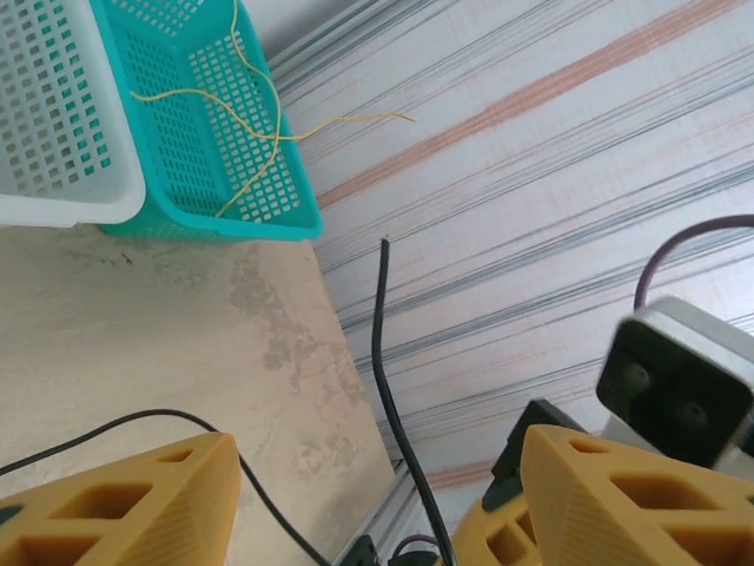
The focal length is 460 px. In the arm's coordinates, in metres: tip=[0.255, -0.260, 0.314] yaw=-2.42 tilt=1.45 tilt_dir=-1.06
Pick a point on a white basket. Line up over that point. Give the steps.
White basket: pixel (68, 159)
Where the gripper would land: left of the image
Offset right in the image ≈ -0.065 m (as if seen from straight overhead; perspective puts the point's pixel right of the landing spot)
Offset up in the image ≈ 0.258 m
Image right, in the arm's axes = (cos(yaw), sin(yaw)) = (cos(-2.42), sin(-2.42)) = (-0.751, -0.661)
Image up, in the arm's axes = (-sin(yaw), cos(yaw)) = (0.661, -0.751)
Move = offset right × image right + offset up × image up = -0.065 × (-0.751, -0.661) + 0.258 × (0.661, -0.751) = (0.219, -0.151) m
New position = tip + move = (0.255, -0.260) + (0.219, -0.151) = (0.474, -0.411) m
Length of the move = √(0.219² + (-0.151)²) = 0.266 m
Lined up already (within 0.02 m)? 0.266 ≥ 0.02, so no
